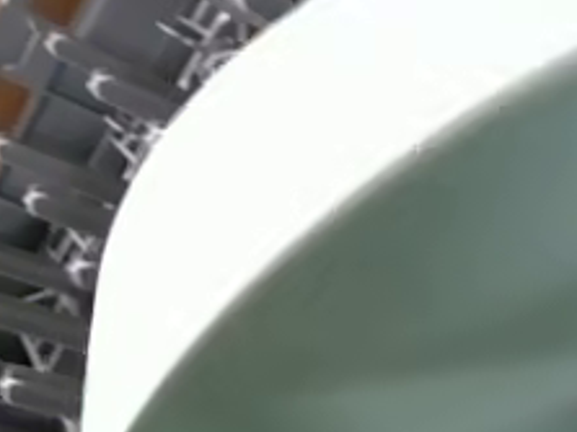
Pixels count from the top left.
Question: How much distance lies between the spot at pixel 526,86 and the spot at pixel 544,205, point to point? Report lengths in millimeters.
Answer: 73 millimeters

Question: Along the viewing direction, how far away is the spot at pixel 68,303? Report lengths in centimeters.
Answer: 40 centimeters

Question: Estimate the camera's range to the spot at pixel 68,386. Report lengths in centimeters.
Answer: 37 centimeters

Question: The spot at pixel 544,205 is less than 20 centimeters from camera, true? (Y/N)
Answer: Y

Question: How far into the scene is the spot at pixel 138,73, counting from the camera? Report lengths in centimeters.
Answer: 40 centimeters

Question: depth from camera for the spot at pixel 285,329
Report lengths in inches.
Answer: 5 inches

